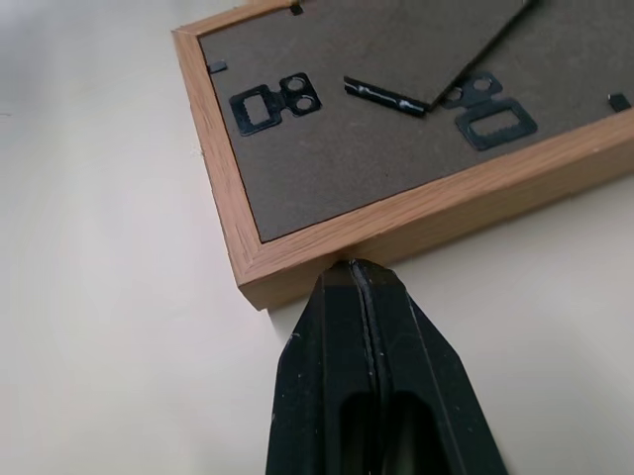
How far into the scene is the point at 434,194, counting from the camera? (in meters) Leave out the unit. Answer: 0.097
Need to know how much deeper the point at 245,178 is than the point at 399,303. (in meters) Leave out the unit. Answer: 0.037
Please compute the straight-line distance between the point at 578,215 and the point at 434,194. (in meters) Leave out the unit. Answer: 0.050
